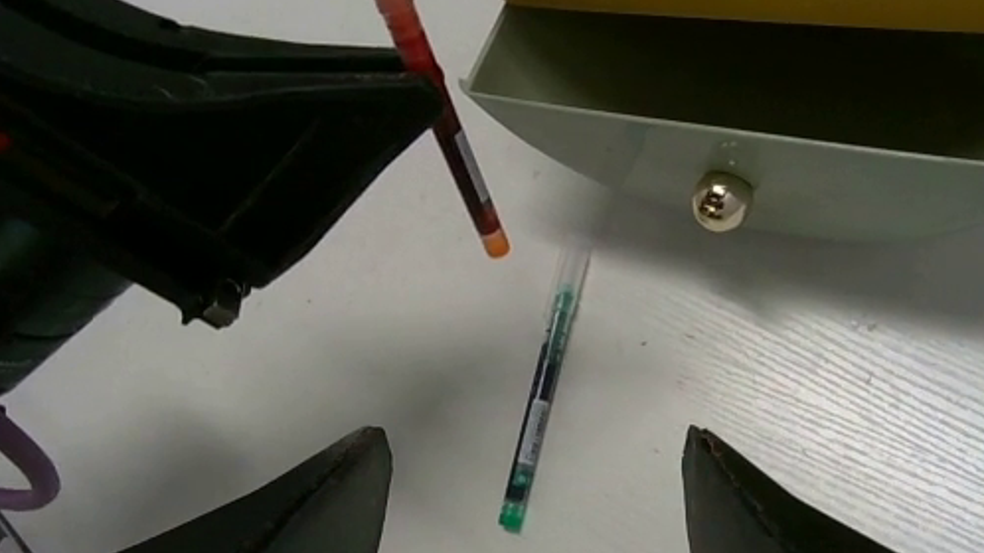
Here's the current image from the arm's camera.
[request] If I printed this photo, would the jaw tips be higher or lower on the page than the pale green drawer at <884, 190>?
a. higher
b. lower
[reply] b.
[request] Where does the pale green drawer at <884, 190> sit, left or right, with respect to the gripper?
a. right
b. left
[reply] a.
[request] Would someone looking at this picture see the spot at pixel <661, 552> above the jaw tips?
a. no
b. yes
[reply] a.
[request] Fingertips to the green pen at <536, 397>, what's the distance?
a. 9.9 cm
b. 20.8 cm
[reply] b.
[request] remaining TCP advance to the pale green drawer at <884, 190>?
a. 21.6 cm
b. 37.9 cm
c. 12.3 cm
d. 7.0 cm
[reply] c.
